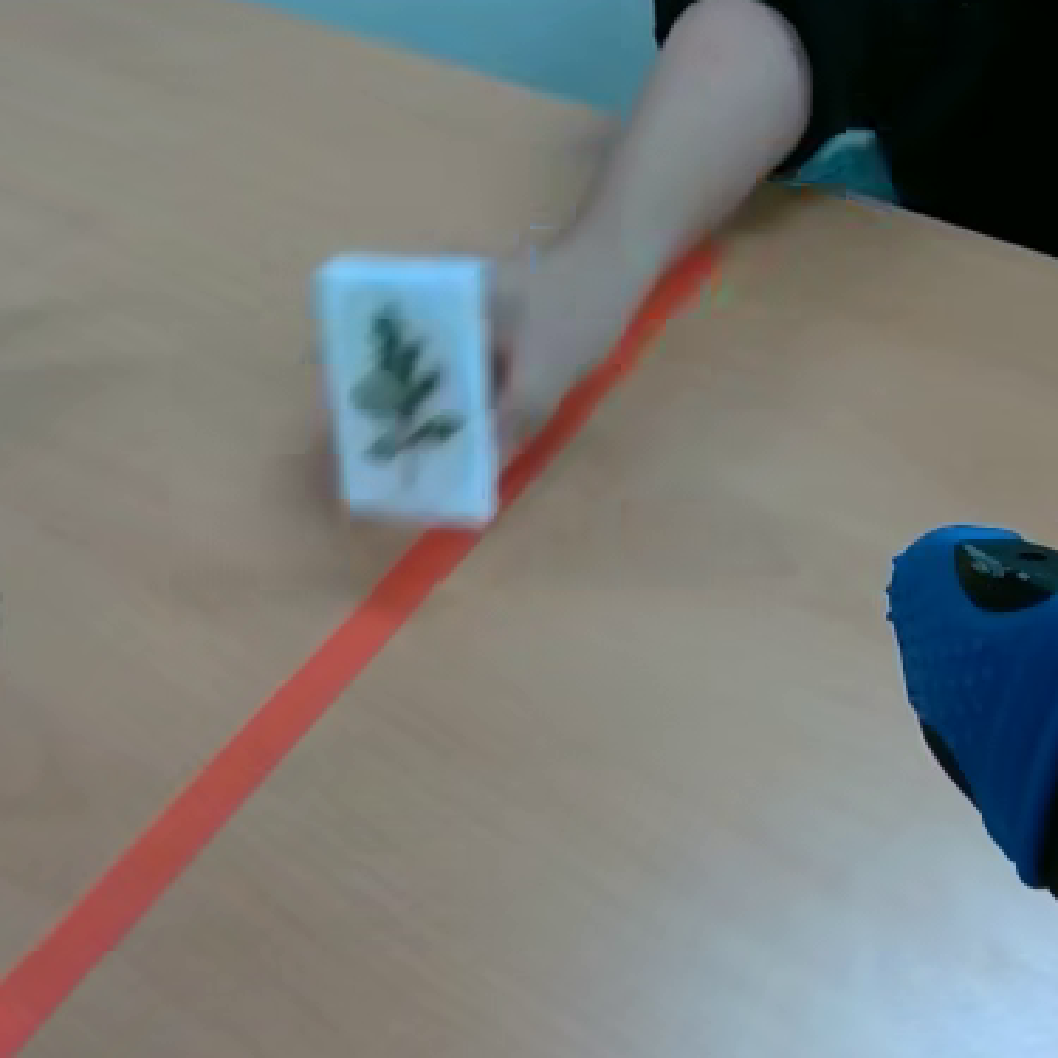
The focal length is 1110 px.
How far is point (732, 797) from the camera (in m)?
0.381
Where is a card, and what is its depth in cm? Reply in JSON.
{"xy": [402, 320], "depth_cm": 37.2}
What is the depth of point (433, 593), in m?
0.436
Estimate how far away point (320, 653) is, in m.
0.416
